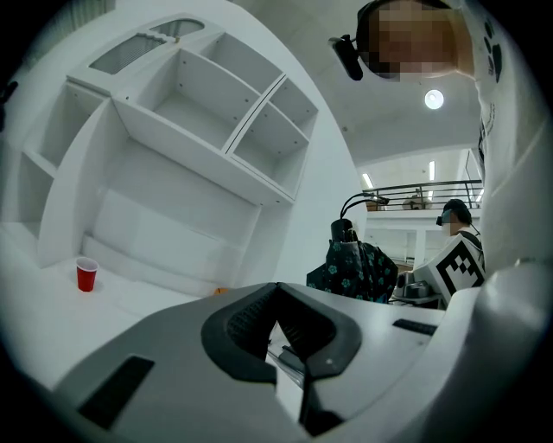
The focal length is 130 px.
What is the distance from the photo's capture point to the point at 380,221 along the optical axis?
4010 millimetres

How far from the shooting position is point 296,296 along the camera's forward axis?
8.2cm

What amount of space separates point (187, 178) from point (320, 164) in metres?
1.092

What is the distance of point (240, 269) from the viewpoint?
2.288 ft

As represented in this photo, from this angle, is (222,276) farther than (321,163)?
No

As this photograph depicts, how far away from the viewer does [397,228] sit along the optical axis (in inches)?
141.02

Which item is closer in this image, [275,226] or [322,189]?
[275,226]

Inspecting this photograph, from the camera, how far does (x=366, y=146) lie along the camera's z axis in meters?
4.228

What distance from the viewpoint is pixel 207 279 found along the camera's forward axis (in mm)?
589

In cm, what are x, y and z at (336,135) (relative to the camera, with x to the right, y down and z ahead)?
(82.0, -115.9, 149.7)

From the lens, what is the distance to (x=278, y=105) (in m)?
0.779

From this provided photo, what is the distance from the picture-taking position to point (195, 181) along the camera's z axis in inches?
22.86

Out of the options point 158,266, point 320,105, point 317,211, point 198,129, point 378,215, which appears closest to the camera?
point 158,266

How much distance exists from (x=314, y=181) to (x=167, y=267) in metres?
1.170

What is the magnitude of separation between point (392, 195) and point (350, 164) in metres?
4.046

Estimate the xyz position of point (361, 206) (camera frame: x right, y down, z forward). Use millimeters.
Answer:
(1376, -228, 1877)

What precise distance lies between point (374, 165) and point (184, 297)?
6.461 m
